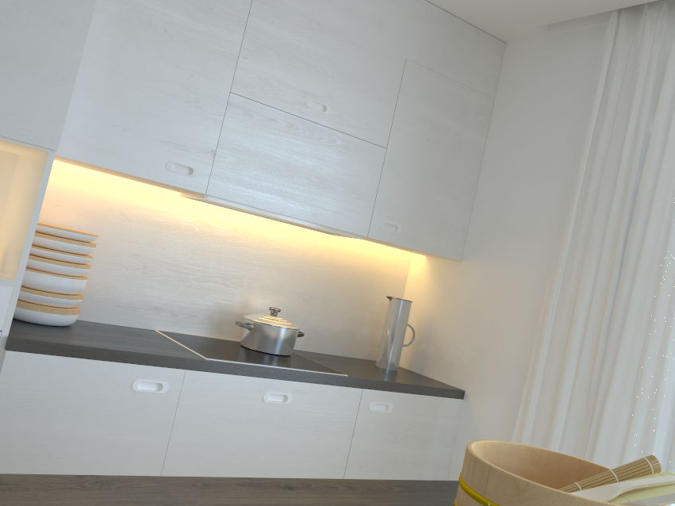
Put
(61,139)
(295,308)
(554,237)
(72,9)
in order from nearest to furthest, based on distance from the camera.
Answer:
(72,9) → (61,139) → (554,237) → (295,308)

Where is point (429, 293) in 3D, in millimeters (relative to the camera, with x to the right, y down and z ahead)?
(480, 208, 3666)

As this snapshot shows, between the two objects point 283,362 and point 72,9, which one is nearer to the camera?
point 72,9

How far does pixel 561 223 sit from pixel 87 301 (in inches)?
80.1

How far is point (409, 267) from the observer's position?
3836 mm

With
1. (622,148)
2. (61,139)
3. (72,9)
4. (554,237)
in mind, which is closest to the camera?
(72,9)

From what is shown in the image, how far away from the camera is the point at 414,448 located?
319 cm

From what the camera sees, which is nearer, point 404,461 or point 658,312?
point 658,312

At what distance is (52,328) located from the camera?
2562mm

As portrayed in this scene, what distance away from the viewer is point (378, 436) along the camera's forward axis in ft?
10.1

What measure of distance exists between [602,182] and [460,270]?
0.90 m

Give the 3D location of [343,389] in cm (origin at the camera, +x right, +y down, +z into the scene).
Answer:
(3, 56, 295)

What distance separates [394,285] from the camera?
379 cm

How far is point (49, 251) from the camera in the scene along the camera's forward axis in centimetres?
256

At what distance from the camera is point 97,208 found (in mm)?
2902

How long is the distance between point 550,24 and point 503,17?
25 cm

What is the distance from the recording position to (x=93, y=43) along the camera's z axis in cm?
245

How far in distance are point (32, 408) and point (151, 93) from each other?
1.16 metres

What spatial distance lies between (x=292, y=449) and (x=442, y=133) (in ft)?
5.28

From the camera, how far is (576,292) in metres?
2.85

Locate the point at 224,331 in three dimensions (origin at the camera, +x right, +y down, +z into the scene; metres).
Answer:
(-0.52, 0.36, 3.27)

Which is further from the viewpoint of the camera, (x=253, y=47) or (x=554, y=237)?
(x=554, y=237)

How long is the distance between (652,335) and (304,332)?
1.64 metres
